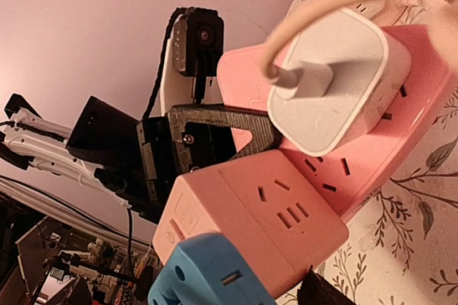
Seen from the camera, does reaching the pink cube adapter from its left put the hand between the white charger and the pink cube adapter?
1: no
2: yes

1

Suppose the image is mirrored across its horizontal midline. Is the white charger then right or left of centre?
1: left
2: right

2

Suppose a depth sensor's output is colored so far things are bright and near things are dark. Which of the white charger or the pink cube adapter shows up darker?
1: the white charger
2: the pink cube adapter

1

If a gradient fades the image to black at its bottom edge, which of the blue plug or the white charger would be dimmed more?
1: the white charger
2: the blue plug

2

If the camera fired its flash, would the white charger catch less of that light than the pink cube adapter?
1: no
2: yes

1

